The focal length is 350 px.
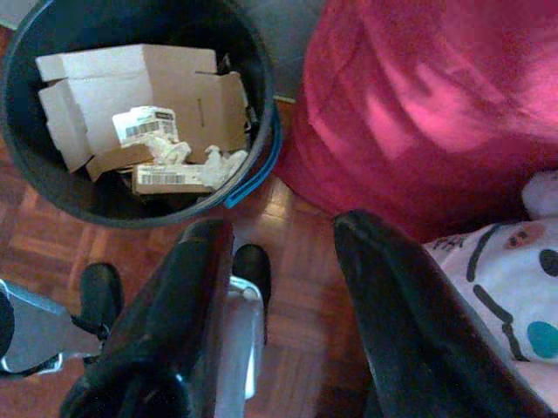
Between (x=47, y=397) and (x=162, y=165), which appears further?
(x=47, y=397)

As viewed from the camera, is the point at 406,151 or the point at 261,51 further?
the point at 261,51

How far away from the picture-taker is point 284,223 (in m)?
0.642

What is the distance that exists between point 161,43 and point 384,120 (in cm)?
35.1

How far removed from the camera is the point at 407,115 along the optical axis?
25.5cm

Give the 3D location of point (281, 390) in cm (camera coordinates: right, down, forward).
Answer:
(1.0, 32.8, 61.0)

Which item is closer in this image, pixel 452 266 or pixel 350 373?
pixel 452 266

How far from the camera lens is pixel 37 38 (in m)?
0.389

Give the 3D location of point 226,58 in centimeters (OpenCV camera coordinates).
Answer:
(-6.4, -19.0, 44.7)

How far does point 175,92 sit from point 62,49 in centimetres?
13.7

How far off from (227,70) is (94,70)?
0.547 feet

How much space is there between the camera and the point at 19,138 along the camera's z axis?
368mm

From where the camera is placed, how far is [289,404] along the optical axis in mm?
610

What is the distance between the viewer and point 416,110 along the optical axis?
0.244m

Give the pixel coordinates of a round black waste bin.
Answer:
(261, 97)

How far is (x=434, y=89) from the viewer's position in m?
0.219

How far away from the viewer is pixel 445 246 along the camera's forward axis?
1.127ft

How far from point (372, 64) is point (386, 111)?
3.7cm
